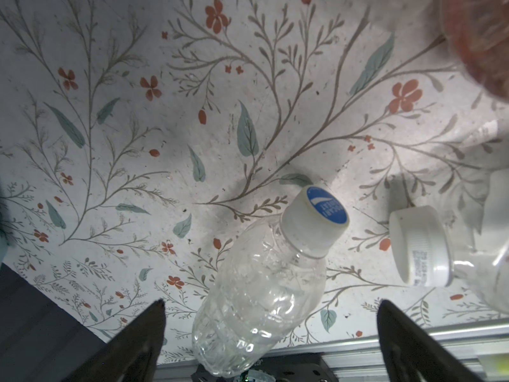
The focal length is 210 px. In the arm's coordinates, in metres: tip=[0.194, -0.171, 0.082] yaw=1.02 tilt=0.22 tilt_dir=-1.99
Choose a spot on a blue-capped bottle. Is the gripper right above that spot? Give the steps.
Blue-capped bottle: at (283, 287)
Where the gripper would land: (289, 215)
Gap right in the image ≈ 0.004 m
Gap up in the image ≈ -0.007 m
Image right, in the arm's axes = (cos(yaw), sin(yaw)) = (cos(1.02), sin(1.02)) = (0.523, 0.852)
Image up, in the arm's axes = (-sin(yaw), cos(yaw)) = (-0.852, 0.523)
Move = gap right × image right + gap up × image up = 0.004 × (0.523, 0.852) + (-0.007) × (-0.852, 0.523) = (0.008, 0.000) m
Goal = tip + move = (0.194, -0.171) + (0.008, 0.000) = (0.202, -0.171) m
Length of the move = √(0.008² + 0.000²) = 0.008 m
Lined up (within 0.02 m)? 0.008 < 0.02, so yes
